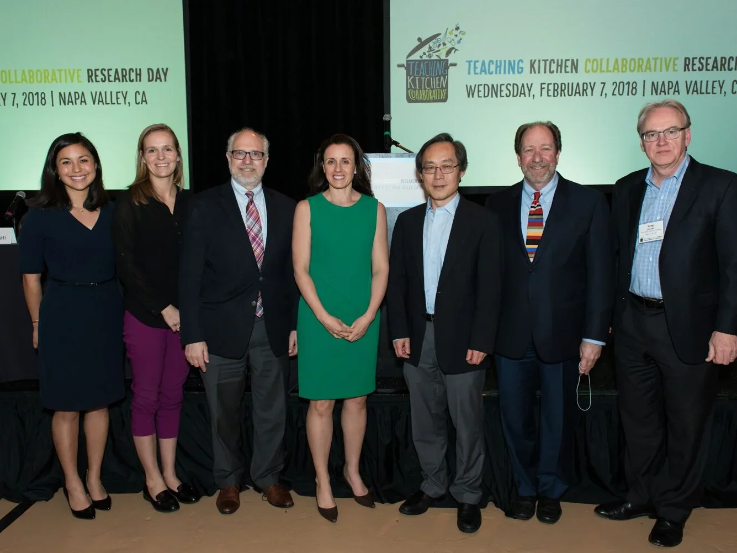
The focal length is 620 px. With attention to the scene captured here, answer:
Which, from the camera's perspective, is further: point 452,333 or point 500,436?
point 500,436

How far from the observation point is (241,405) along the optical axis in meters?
2.76

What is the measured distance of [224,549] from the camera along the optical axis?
244cm

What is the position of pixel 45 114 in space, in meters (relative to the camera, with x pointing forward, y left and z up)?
(5.09, 2.61, 1.31)

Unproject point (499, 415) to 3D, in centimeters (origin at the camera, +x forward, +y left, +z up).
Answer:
(287, -61, -65)

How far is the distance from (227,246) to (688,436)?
1.96 meters

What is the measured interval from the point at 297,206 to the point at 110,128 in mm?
3279

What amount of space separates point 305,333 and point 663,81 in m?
3.74

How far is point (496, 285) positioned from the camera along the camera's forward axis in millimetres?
2379

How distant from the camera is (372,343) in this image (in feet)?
8.48

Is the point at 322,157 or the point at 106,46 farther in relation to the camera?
the point at 106,46

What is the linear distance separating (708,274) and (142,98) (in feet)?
14.3

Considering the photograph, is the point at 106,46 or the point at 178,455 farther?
the point at 106,46

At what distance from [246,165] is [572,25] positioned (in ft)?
11.0

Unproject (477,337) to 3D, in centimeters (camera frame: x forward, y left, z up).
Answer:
(238, -42, -24)

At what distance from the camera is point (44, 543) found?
2520 millimetres

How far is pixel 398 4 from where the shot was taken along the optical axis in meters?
4.77

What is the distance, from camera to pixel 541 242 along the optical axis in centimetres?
240

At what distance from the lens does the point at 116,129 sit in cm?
507

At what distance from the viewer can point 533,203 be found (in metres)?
2.48

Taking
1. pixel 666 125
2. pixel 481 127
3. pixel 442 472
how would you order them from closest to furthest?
pixel 666 125 < pixel 442 472 < pixel 481 127

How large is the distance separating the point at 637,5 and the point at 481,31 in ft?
3.85

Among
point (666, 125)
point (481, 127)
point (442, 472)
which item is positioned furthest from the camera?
point (481, 127)
